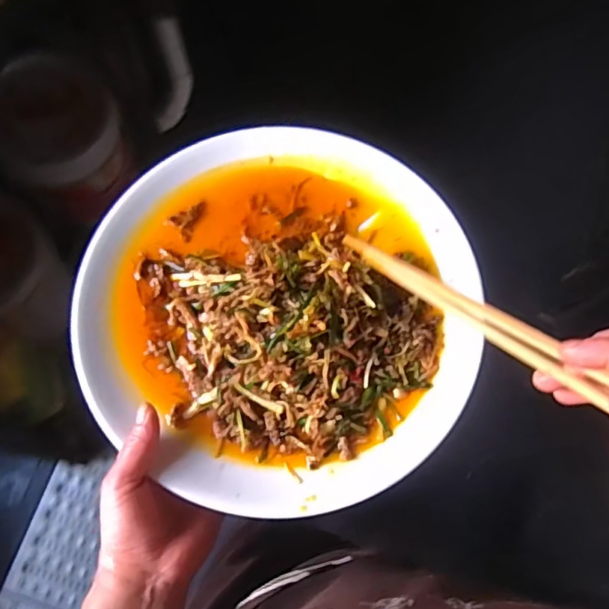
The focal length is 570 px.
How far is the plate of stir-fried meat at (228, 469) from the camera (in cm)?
42.4
